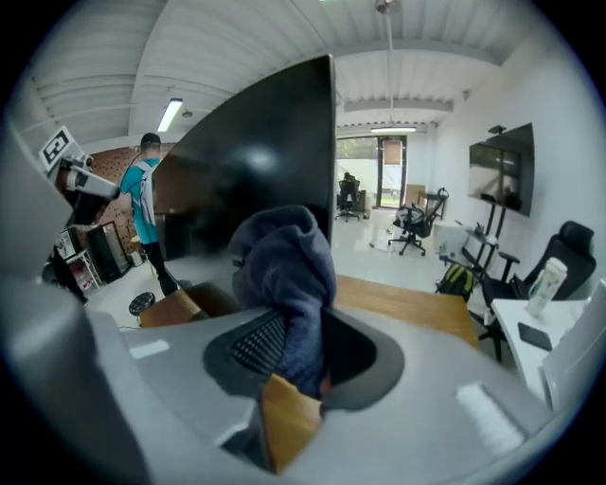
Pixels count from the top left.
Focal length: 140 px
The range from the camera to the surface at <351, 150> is 4.17 m.
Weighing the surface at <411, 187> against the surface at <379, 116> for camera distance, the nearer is the surface at <379, 116>.
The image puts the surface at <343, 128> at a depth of 3.73 m.
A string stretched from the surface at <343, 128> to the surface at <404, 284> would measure 4.62 m.
